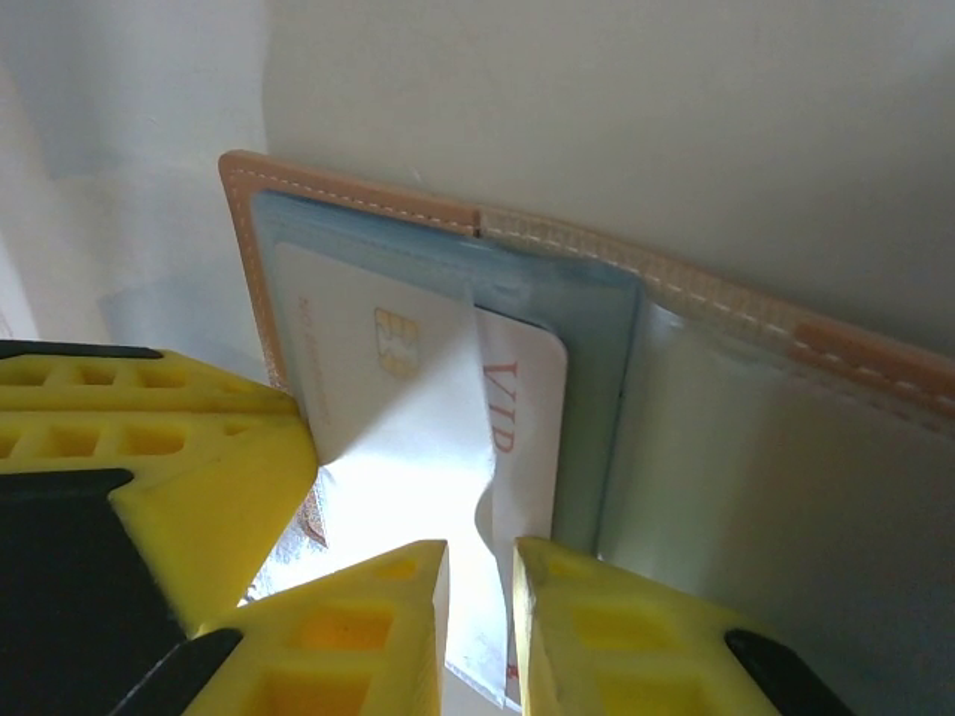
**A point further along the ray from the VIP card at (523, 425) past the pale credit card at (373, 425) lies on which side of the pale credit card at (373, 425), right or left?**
left

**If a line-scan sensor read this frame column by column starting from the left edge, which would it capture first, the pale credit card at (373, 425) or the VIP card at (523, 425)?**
the pale credit card

